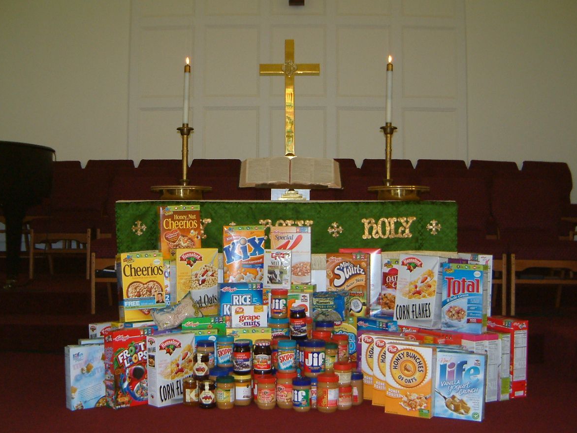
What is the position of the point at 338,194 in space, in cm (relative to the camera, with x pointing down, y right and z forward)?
(-19, 44, 455)

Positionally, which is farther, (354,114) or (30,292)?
(354,114)

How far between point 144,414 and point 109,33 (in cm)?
602

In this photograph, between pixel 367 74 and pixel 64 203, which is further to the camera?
pixel 367 74

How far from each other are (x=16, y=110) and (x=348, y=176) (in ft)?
15.6

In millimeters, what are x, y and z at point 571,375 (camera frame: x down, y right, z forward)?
(823, 1464, 2731)

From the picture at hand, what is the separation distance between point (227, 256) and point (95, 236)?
246 centimetres

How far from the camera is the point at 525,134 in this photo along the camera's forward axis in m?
6.74

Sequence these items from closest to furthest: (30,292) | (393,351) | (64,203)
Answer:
(393,351) → (30,292) → (64,203)

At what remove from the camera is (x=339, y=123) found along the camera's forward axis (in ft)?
22.3

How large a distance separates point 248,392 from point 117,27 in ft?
19.9

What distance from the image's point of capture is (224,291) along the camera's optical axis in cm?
240

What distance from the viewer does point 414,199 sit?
106 inches

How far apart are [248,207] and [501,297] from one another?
2.13 meters

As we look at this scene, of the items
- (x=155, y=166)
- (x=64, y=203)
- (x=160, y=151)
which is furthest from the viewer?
(x=160, y=151)

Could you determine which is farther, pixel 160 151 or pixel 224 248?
pixel 160 151

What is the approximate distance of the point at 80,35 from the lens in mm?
6904

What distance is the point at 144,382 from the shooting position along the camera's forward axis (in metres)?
2.24

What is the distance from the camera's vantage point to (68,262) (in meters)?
4.85

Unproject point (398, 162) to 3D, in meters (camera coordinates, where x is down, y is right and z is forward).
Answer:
(-0.63, 1.28, 6.13)

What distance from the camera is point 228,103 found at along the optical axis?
268 inches

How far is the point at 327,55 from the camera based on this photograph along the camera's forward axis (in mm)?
6807

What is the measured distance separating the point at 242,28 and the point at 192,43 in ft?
2.24
